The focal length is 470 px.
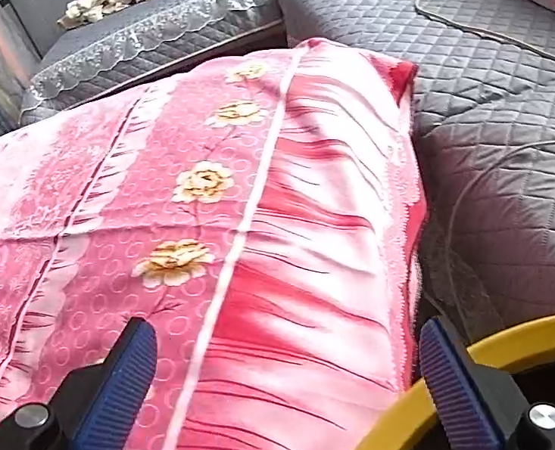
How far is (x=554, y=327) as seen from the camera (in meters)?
0.217

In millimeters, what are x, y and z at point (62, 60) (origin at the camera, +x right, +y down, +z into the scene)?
(-747, -560, 1414)

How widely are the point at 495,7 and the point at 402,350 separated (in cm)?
73.8

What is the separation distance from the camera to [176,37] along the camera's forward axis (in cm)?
138.2

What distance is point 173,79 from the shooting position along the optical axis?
52.4 cm

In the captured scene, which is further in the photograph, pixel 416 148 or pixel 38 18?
pixel 38 18

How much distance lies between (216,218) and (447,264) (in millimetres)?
316

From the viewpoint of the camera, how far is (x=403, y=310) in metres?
0.376

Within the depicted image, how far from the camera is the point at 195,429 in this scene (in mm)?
223

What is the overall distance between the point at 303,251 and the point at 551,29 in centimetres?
64.7

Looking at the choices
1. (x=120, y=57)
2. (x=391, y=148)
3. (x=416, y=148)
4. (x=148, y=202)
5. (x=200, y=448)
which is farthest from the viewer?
(x=120, y=57)

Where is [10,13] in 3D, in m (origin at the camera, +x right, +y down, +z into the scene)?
(-1.394, -1.073, 1.936)

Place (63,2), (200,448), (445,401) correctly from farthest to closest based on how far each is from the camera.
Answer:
1. (63,2)
2. (200,448)
3. (445,401)

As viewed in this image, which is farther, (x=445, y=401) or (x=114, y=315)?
(x=114, y=315)

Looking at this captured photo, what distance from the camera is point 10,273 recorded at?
385 mm

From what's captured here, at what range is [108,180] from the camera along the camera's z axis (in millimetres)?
420

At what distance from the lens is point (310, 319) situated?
0.929 ft

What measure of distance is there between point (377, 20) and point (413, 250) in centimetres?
55.3

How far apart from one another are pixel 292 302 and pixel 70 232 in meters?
0.222

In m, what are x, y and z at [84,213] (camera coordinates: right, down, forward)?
(-0.175, -0.009, 0.396)

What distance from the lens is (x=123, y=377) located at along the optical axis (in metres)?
0.101

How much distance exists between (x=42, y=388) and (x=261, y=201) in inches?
8.15

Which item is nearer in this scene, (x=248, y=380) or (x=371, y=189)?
(x=248, y=380)
